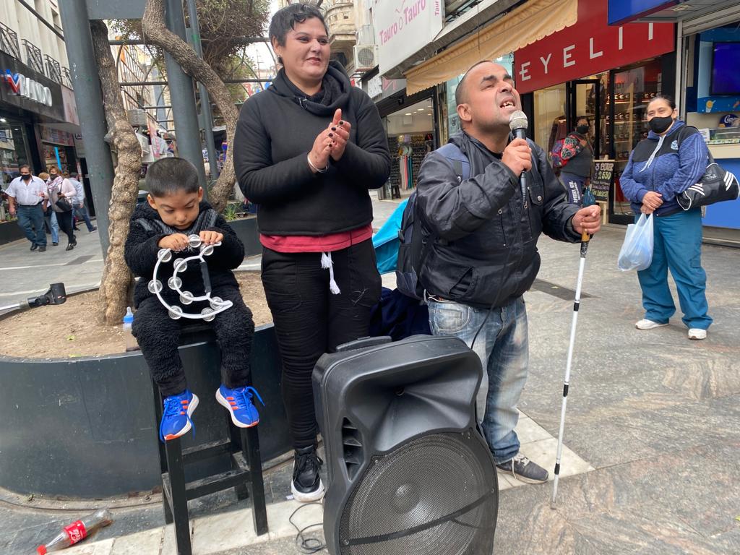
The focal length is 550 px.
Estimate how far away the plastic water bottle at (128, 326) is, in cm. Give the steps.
Endpoints: (126, 307), (133, 350)
Real size ≈ 21.2 cm
Size in pixels = √((133 - 126)² + (350 - 307)²) = 44 px
Depth = focal length × real size / size in pixels = 550 × 21.2 / 44 = 265.0 cm
